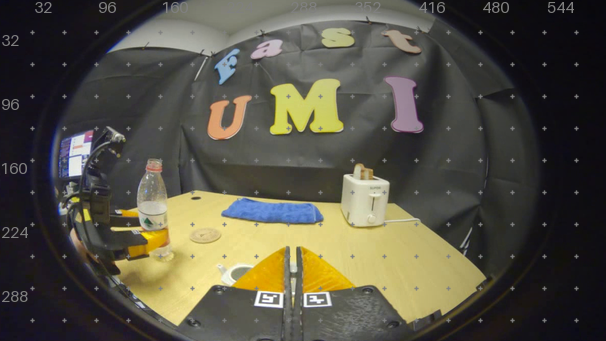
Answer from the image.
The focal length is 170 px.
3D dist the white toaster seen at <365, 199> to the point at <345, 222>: 12.2 centimeters
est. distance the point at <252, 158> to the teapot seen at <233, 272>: 69.4 centimeters
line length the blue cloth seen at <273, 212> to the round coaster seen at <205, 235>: 26.1 centimeters
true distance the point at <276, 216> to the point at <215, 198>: 42.2 centimeters
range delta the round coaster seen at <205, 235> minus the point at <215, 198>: -38.4 centimeters
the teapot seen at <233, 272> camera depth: 16.5 centimeters
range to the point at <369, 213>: 44.3 centimeters
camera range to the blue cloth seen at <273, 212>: 55.1 centimeters
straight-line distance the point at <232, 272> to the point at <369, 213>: 40.7 centimeters
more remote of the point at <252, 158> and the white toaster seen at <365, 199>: The point at <252, 158>
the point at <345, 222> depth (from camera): 50.2 centimeters
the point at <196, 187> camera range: 92.5 centimeters
